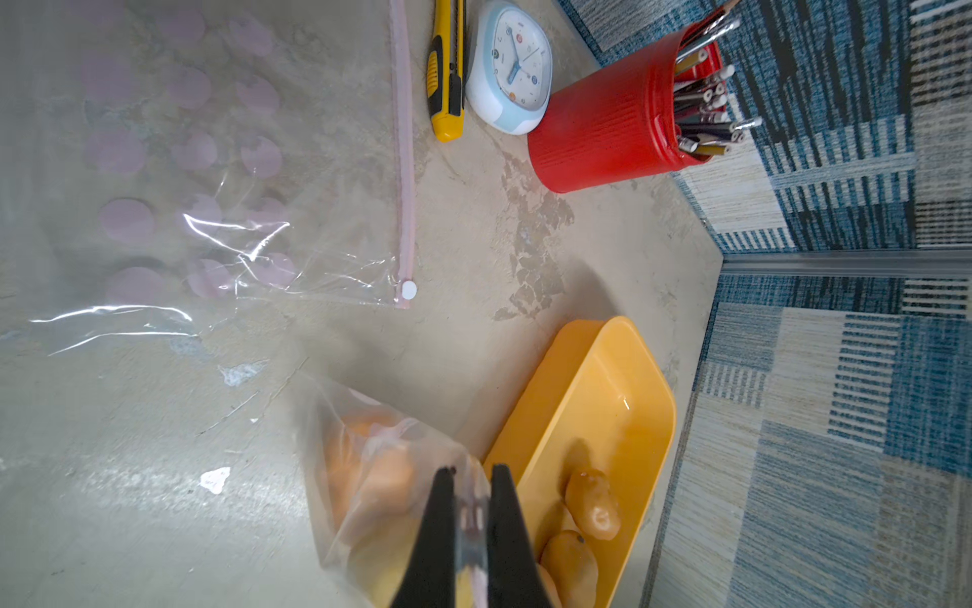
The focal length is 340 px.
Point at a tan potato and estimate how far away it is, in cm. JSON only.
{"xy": [592, 503], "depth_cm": 40.4}
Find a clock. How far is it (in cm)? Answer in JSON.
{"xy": [508, 85], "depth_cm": 33.1}
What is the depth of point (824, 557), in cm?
51.2
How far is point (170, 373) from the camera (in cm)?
22.0
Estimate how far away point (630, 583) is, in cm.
58.2
